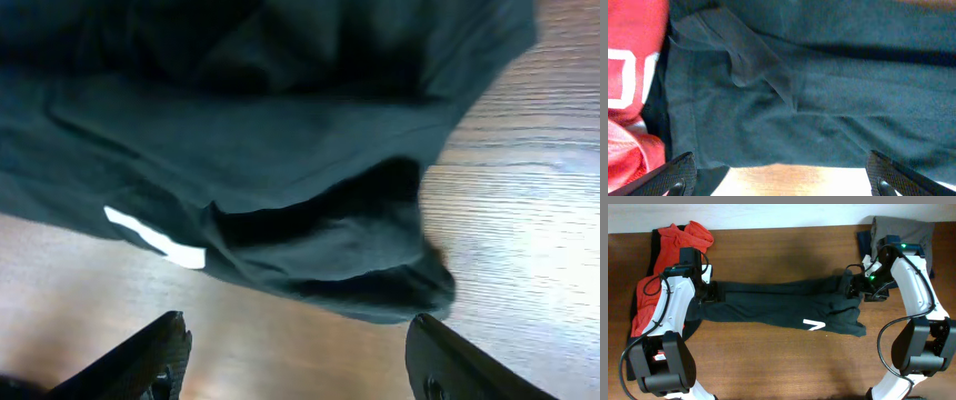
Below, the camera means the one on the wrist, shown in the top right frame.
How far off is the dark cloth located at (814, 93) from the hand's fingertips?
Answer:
72 mm
